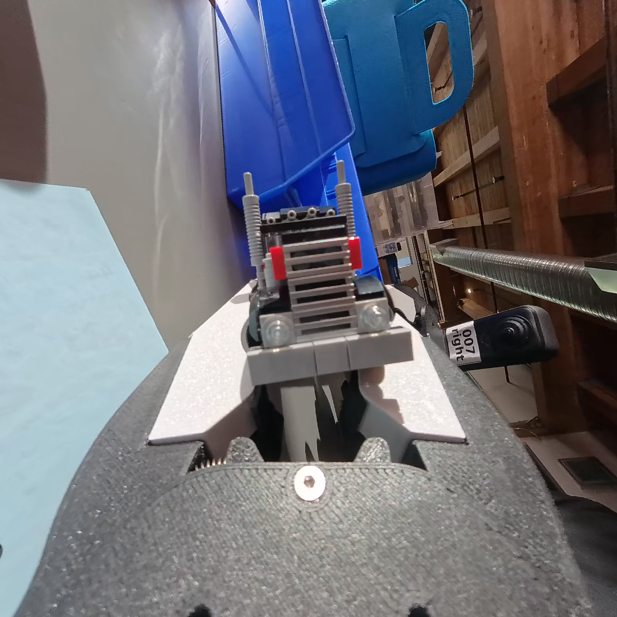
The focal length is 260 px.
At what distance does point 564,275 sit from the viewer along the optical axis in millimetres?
2315

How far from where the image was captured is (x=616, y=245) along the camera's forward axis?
8.872 feet

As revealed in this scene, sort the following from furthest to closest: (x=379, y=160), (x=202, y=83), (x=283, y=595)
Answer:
(x=379, y=160) → (x=202, y=83) → (x=283, y=595)

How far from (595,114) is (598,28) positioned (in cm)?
73.3

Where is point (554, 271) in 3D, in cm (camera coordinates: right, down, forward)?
(232.3, -34.8, 244.8)

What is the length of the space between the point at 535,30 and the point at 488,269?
2.604m

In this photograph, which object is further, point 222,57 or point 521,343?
point 222,57

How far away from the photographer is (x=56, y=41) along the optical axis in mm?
97

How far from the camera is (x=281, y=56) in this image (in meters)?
0.201

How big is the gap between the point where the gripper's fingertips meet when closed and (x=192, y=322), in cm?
6.7

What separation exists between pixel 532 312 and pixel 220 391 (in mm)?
242

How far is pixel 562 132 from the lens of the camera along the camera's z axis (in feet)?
9.540

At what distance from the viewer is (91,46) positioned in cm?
11.1

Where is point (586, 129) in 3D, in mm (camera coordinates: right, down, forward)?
(3051, -1967, 2836)

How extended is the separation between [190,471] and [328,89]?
8.62 inches

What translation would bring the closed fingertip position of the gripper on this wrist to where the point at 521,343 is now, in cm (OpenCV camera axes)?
(17.1, 4.4, 5.5)

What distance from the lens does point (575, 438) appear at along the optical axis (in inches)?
138.94

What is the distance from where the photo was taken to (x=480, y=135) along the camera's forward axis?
191.57 inches

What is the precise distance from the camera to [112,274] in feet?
0.315

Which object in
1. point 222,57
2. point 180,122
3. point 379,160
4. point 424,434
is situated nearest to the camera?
point 424,434

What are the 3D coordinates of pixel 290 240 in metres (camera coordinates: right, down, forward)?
(-0.006, -0.022, 0.085)

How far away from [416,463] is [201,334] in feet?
0.253

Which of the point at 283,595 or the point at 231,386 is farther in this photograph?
the point at 231,386

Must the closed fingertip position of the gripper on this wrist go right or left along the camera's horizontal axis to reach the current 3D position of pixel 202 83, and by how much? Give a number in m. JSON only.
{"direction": "left", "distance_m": 0.084}

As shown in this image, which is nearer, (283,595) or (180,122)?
(283,595)

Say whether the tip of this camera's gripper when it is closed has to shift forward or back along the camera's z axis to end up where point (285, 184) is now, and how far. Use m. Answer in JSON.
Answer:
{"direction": "forward", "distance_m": 0.019}

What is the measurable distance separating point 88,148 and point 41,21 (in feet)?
0.144
